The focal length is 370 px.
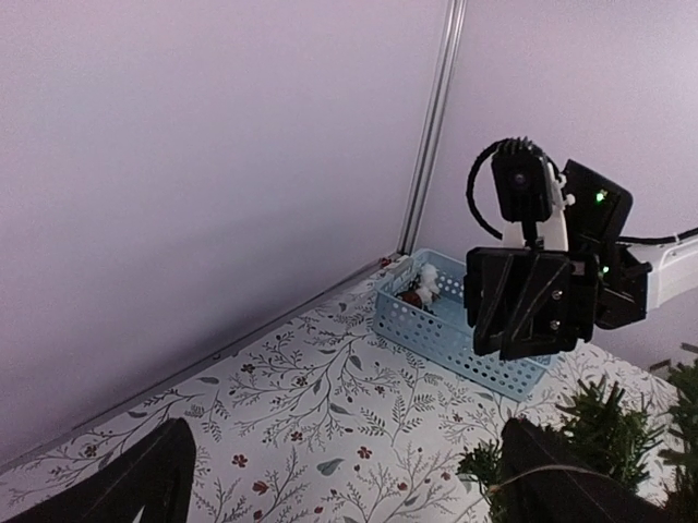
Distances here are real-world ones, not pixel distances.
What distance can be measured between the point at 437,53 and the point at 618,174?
1.469 ft

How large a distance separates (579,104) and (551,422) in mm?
577

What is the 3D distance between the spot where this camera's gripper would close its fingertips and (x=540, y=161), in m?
0.194

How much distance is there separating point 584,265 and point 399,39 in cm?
53.0

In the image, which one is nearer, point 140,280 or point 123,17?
point 123,17

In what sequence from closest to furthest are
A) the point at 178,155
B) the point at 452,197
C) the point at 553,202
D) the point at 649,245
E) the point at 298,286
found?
the point at 553,202 → the point at 649,245 → the point at 178,155 → the point at 298,286 → the point at 452,197

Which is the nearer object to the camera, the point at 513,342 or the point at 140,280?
the point at 513,342

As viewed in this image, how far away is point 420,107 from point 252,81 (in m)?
0.440

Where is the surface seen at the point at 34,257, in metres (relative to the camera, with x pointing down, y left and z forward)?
(0.001, 0.287, 0.260)

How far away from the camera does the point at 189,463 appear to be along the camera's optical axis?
9.0 cm

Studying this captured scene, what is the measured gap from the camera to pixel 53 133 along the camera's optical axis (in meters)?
0.239

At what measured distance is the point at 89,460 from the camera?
0.982 ft

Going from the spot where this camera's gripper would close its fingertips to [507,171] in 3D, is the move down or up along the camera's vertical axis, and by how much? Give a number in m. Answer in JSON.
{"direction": "up", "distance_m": 0.106}

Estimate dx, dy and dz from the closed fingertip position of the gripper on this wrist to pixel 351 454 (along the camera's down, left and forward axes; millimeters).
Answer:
(176, -7, 293)

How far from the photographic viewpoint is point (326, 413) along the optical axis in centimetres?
43.6

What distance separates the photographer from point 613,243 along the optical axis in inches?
10.50

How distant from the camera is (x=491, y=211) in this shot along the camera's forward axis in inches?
30.18

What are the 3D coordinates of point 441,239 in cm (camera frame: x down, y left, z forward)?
(-4.1, -22.7, 86.6)

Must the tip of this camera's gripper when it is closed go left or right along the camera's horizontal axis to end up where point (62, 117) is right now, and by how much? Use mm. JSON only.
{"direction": "left", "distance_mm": 243}

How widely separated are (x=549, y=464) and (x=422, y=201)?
818 mm

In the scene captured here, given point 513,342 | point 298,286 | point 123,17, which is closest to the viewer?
point 513,342

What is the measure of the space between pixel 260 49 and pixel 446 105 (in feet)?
1.655

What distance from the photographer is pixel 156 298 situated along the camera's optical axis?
0.400 metres

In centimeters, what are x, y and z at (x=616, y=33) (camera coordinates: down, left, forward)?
(-42.5, -51.6, 48.7)

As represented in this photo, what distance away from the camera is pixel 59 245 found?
0.919 feet

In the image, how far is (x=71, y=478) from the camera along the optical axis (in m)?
0.272

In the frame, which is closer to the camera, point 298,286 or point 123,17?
point 123,17
